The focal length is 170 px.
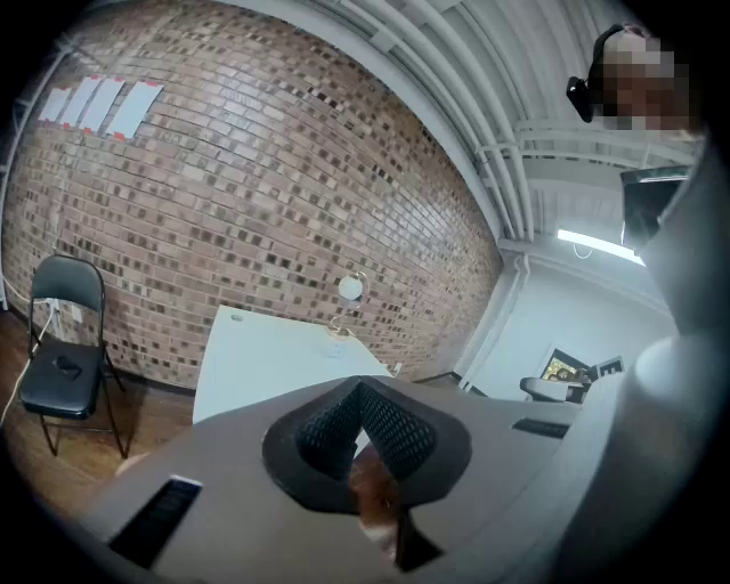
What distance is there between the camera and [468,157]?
4.368 feet

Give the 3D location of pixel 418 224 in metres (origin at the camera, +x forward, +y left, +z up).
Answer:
(1.253, -0.443, 0.500)

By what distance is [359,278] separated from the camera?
1.14 m

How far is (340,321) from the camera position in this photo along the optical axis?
1171 mm

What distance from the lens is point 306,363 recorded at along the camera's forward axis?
649 mm

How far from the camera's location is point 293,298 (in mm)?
946

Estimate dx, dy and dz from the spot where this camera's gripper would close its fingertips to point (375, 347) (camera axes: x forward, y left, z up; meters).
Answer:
(1.354, -0.122, -0.468)

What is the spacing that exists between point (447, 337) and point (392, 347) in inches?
45.03

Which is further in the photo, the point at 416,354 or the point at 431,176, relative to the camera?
the point at 416,354

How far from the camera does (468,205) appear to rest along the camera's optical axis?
61.13 inches

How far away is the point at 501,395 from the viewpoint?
2.16 m

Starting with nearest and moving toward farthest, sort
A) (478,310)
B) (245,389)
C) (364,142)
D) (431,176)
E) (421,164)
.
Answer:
(245,389) → (364,142) → (421,164) → (431,176) → (478,310)

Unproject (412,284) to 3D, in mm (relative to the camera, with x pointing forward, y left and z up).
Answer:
(1436, -440, 33)

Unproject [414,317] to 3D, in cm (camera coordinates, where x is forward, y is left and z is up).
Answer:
(162.2, -52.3, -28.7)

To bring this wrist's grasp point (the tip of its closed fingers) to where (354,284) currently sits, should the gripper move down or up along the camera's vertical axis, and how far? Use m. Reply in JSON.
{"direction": "up", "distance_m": 0.074}

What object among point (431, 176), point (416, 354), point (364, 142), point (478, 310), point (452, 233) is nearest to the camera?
point (364, 142)

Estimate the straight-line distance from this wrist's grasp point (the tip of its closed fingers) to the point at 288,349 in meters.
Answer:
0.68

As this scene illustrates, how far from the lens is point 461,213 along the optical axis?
4.995 feet

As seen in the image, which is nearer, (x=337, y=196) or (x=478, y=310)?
(x=337, y=196)

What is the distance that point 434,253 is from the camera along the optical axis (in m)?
1.47

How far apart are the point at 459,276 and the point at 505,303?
161.0cm

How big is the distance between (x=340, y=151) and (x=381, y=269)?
0.79 metres

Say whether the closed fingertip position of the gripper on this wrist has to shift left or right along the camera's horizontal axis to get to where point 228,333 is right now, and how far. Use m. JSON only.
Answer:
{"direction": "left", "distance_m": 0.524}

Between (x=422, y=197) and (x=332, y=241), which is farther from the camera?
(x=422, y=197)

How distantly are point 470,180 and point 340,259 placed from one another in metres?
1.65

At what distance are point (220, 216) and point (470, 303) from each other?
2931 millimetres

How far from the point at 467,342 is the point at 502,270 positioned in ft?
5.26
